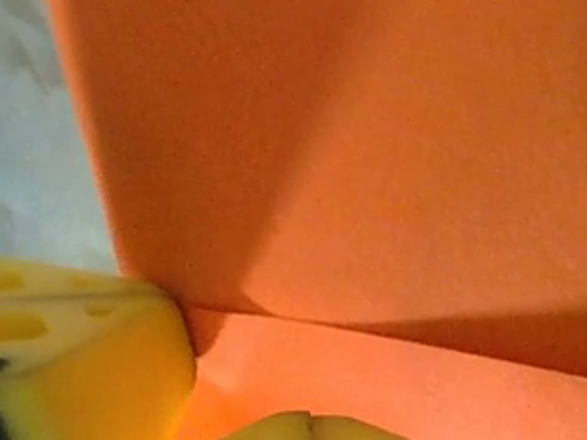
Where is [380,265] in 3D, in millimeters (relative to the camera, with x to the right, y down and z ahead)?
(11, 5, 101)

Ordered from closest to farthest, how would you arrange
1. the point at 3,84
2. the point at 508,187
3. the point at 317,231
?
the point at 508,187
the point at 317,231
the point at 3,84

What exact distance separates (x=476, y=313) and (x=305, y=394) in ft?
0.114

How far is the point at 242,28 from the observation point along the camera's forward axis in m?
0.105

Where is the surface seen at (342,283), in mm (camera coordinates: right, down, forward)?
(6, 8, 107)

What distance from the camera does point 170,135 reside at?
122 millimetres

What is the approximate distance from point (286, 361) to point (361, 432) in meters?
0.035

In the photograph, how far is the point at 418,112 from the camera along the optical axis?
0.090 m

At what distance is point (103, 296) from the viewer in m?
0.126

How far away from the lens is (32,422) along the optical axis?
0.100 m

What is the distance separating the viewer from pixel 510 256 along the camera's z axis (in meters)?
0.088

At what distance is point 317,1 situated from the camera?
9.5 cm

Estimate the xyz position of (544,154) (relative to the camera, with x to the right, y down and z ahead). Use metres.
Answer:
(0.025, -0.007, 0.081)

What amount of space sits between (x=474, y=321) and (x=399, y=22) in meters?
0.035

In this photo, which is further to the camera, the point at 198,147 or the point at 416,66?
the point at 198,147

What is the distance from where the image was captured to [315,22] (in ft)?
0.317

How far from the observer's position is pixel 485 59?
8.3cm

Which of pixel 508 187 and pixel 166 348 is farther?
pixel 166 348

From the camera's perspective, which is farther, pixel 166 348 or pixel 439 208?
pixel 166 348

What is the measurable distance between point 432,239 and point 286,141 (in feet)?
0.078

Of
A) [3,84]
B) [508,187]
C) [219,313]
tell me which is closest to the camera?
[508,187]

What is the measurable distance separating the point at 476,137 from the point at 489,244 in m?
0.012
